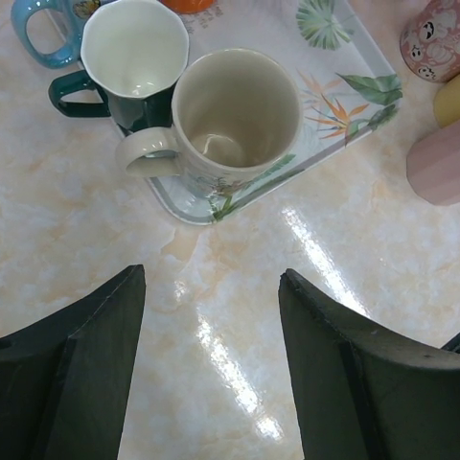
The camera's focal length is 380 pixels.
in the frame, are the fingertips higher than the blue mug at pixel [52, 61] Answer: No
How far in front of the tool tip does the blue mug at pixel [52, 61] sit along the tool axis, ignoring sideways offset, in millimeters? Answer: Approx. 271 millimeters
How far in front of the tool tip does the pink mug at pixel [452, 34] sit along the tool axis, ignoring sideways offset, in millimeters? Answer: Approx. 326 millimeters
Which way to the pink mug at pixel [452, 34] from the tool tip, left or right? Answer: Right
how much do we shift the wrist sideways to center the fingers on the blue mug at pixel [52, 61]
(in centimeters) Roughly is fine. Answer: Left 15 centimeters
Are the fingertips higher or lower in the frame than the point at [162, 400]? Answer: Higher
